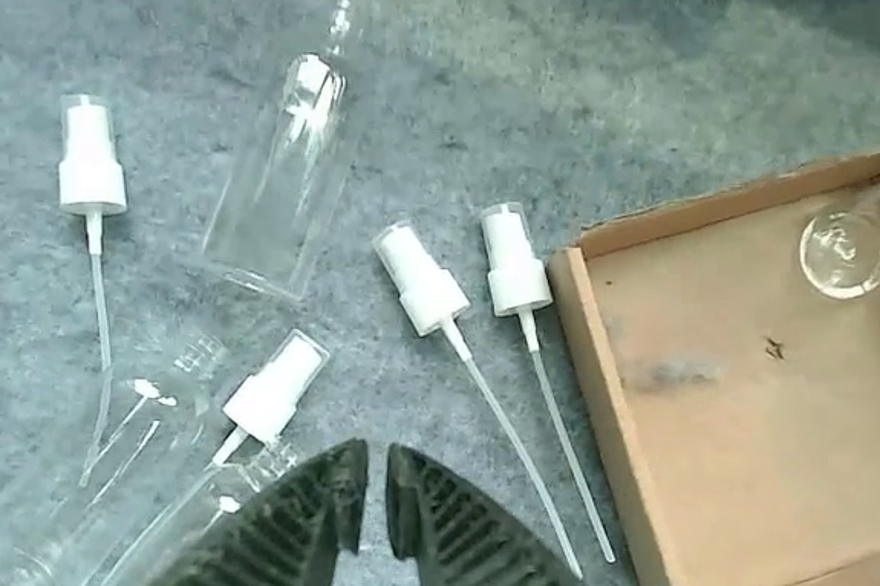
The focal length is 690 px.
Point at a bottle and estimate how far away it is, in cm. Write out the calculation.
Position in the image: (97, 485)
Edges: (57, 430), (152, 516)
Size in pixels = sqrt((152 - 57)**2 + (516 - 430)**2) = 128 px
Physical size ~ 4.9 cm
Distance = focal length * physical size / size in pixels = 690 * 4.9 / 128 = 26.4 cm
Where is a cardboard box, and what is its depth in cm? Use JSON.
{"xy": [753, 478], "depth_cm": 27.3}
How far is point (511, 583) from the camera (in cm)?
9.2
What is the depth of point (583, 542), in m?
0.270
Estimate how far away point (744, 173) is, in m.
0.282
